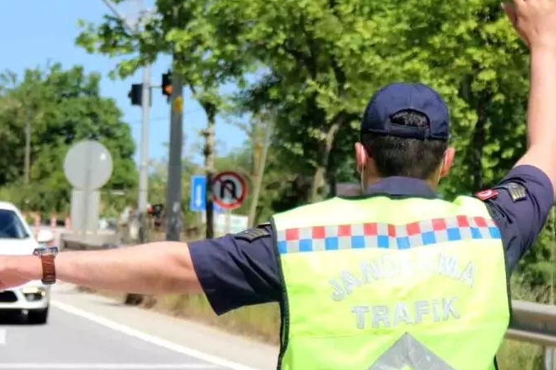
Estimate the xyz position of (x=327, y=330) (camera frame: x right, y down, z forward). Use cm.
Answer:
(10, 29, 280)

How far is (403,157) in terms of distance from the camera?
293cm

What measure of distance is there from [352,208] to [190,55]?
20.5 metres

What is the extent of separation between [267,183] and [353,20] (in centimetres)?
3447

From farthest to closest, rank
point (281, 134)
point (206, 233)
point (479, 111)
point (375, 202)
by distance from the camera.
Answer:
point (281, 134), point (206, 233), point (479, 111), point (375, 202)

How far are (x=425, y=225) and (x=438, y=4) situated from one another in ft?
59.2

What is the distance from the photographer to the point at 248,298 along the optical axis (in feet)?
9.73

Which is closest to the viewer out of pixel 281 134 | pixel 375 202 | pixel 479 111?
pixel 375 202

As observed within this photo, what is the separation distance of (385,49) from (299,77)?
241cm

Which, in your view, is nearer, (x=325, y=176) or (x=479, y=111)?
(x=479, y=111)

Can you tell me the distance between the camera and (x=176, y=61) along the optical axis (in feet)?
77.2

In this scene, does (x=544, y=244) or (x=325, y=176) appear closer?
(x=544, y=244)

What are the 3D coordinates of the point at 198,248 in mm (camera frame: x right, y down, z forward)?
(-166, 131, 2942)

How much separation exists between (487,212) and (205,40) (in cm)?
2015

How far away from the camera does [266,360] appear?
1473 cm

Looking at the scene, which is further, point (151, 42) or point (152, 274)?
point (151, 42)

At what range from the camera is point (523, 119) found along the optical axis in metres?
36.5

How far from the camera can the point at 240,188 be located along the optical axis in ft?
79.6

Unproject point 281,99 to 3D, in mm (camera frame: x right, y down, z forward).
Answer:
(74, -1708, 28523)

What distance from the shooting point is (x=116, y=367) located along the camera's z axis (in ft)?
45.1

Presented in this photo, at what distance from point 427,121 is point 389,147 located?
0.31ft

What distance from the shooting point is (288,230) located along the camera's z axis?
289cm

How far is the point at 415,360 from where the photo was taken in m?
2.80
